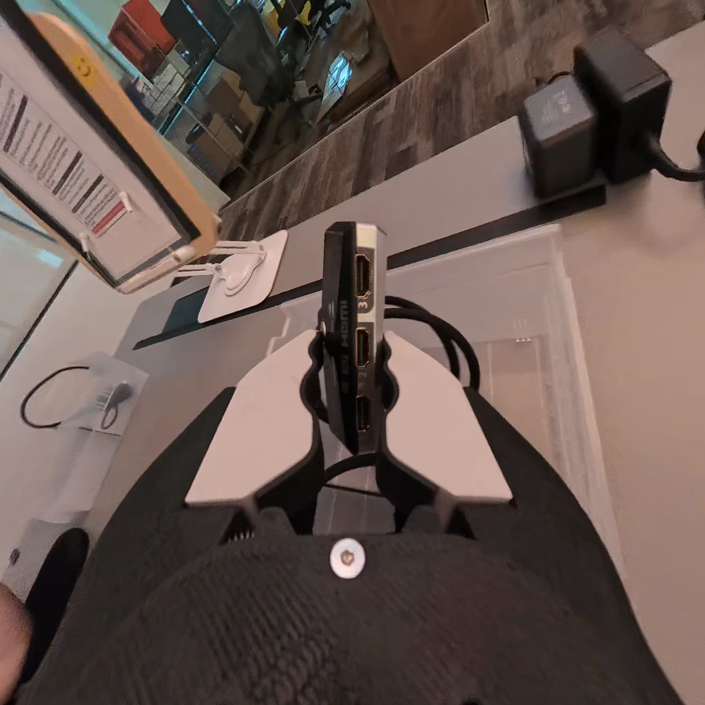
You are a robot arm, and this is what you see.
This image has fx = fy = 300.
> What's the distance between the black HDMI switch seen at (x=366, y=274) and the white stand seen at (x=244, y=282)? Round it.
20 inches
> Which sits further from the lens, the black HDMI switch seen at (x=366, y=274) or the spot at (x=361, y=10)?
the spot at (x=361, y=10)
> Say the depth of the white stand seen at (x=244, y=282). Round it.
22 inches
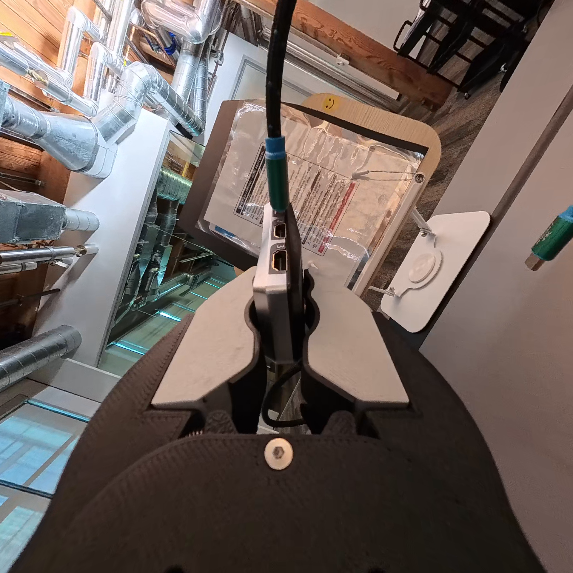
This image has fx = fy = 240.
> What's the distance between the laminated sheet seen at (x=325, y=186) and the silver switch seen at (x=274, y=279)? Round it.
13 inches
> Which sits further from the lens, the white plate seen at (x=434, y=272) or the green-shelled HDMI plug seen at (x=276, y=183)?
the white plate
> Say the depth of the silver switch seen at (x=274, y=279). Round it.
4 inches
